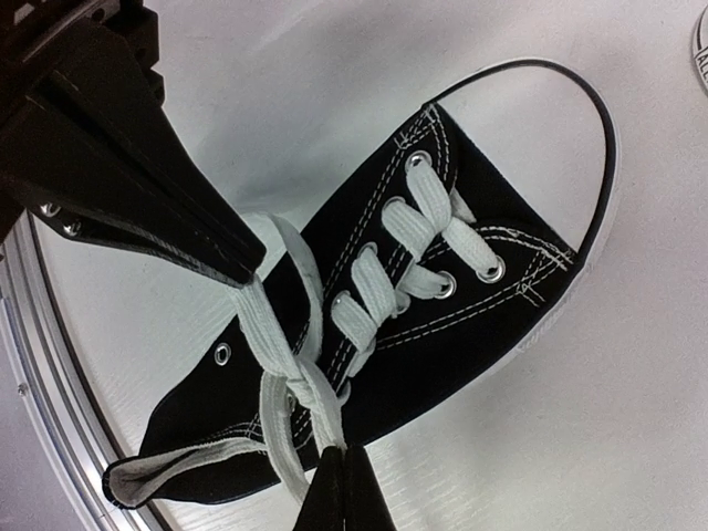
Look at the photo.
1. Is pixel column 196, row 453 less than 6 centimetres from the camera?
No
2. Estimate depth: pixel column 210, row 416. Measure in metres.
Approximately 0.136 metres
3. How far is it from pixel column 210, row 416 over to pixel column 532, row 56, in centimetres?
Approximately 20.6 centimetres
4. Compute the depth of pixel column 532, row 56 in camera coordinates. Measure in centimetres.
Approximately 14.0 centimetres
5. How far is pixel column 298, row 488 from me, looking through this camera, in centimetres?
Approximately 10.2 centimetres
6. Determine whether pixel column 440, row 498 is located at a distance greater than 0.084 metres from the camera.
Yes
